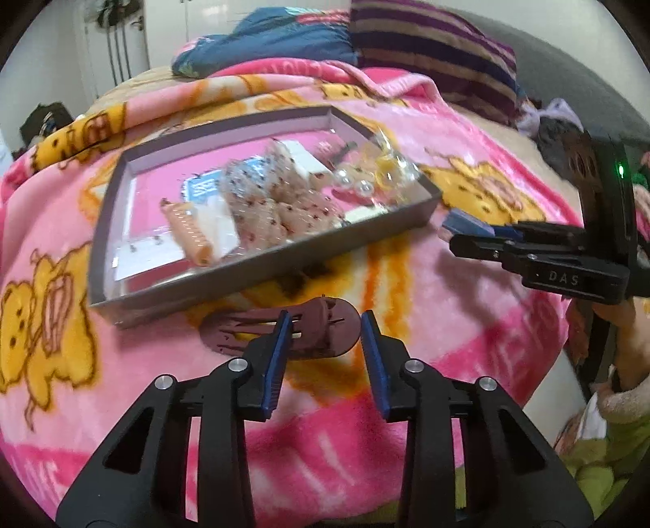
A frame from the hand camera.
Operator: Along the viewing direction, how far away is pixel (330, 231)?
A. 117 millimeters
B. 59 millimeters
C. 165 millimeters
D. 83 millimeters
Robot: C
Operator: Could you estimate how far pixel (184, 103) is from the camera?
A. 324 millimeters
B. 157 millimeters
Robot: A
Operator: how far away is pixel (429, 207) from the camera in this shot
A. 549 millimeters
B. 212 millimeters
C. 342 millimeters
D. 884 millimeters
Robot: B
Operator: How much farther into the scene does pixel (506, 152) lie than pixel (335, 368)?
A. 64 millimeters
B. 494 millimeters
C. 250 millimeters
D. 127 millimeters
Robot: C
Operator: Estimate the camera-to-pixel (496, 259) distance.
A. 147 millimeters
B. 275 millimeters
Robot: A
